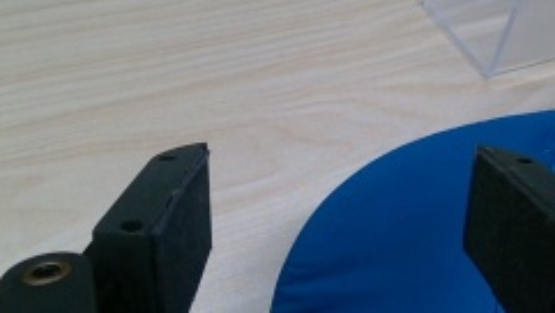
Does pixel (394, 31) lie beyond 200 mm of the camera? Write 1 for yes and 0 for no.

1

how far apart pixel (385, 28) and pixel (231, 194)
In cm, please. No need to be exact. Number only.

12

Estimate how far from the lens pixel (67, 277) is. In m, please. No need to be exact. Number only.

0.07

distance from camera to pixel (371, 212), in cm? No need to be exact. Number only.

14

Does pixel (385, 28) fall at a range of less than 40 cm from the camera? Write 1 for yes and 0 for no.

1

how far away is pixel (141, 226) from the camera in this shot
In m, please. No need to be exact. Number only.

0.08

